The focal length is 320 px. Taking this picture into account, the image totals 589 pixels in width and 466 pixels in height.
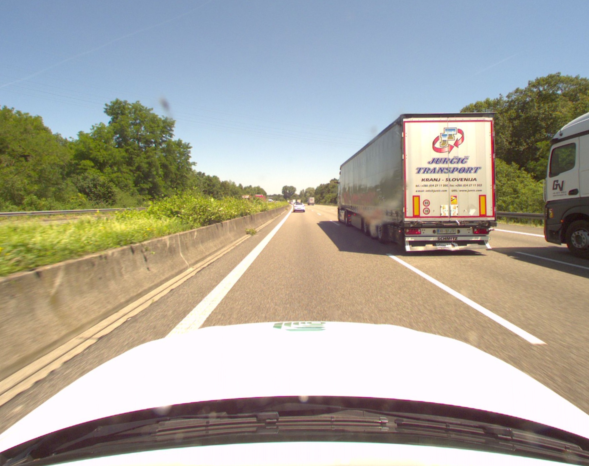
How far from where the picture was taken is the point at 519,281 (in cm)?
606

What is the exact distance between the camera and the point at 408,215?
27.1 feet

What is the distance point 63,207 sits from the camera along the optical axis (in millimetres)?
34554

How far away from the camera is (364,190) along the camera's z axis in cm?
1417

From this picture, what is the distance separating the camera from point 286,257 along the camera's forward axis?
9096 mm

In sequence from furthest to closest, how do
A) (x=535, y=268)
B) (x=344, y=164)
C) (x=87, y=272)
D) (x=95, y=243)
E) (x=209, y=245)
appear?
(x=344, y=164)
(x=209, y=245)
(x=535, y=268)
(x=95, y=243)
(x=87, y=272)

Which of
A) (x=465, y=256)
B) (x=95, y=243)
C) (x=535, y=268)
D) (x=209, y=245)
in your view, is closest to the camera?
(x=95, y=243)

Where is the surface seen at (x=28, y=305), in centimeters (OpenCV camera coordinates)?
(-279, 73, 349)

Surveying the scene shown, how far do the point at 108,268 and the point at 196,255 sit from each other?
3.60 meters

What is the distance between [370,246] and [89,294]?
8.36 metres

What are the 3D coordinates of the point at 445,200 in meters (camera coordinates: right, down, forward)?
(3.63, -0.78, 7.68)

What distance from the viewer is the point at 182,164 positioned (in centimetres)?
6803

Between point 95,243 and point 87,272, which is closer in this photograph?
point 87,272

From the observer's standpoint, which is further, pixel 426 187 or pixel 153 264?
pixel 426 187

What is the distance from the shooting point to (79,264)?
4.26 metres

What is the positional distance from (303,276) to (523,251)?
23.0 ft

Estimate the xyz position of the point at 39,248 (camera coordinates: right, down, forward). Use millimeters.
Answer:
(-3188, 179, 4083)

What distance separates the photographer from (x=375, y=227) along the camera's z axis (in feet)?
41.5

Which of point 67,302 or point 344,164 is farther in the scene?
point 344,164

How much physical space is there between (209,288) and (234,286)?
429mm

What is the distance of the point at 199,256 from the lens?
8.57 metres

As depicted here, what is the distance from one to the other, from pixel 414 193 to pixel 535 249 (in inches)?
187

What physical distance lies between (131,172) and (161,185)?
18.9 ft
